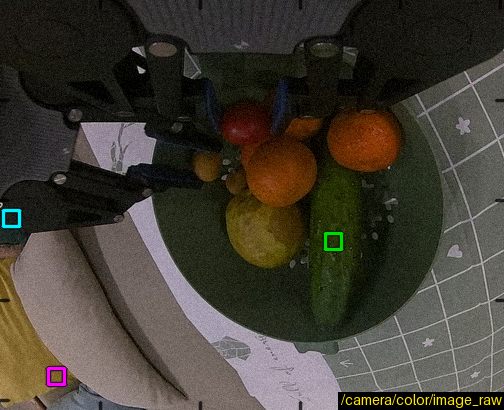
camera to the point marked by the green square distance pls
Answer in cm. Approximately 16.8 cm.
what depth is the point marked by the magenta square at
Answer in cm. Approximately 53.2 cm.
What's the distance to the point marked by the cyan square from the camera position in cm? Approximately 11.6 cm.
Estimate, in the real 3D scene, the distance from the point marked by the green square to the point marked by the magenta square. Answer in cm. Approximately 86.8 cm.
